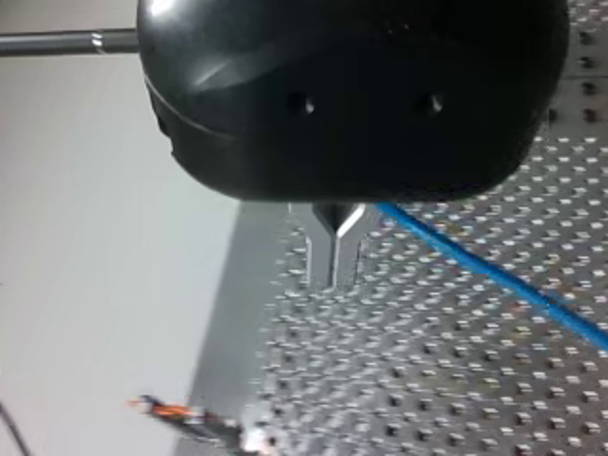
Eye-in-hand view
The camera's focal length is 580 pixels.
What's the distance to the spot at pixel 521,228 from the camera position? Use a full sentence.
Answer:
The camera sees the spot at pixel 521,228 at a depth of 44.6 centimetres.
How far from the camera would you say the spot at pixel 441,409 is? Use a full sentence.
Answer:
The range from the camera to the spot at pixel 441,409 is 38.8 centimetres.
What's the z-distance of the spot at pixel 99,320 from the camera? Use a full sentence.
Answer:
In this image, the depth of the spot at pixel 99,320 is roughly 48.8 centimetres.
Which has the larger depth value, the spot at pixel 559,325 or the spot at pixel 189,331? Use a full sentence.
Answer:
Measured from the camera, the farther of the spot at pixel 559,325 and the spot at pixel 189,331 is the spot at pixel 189,331.
How far away from the viewer does the spot at pixel 253,227 sit? Use a full sentence.
Answer:
The spot at pixel 253,227 has a depth from the camera of 49.9 centimetres.
Between the spot at pixel 99,320 and the spot at pixel 133,436, what's the distance? Use a full sentence.
Answer:
The direct distance between the spot at pixel 99,320 and the spot at pixel 133,436 works out to 10.9 centimetres.
Find the depth of the spot at pixel 133,436. Use a full sentence.
Answer:
The z-distance from the camera to the spot at pixel 133,436 is 42.7 centimetres.
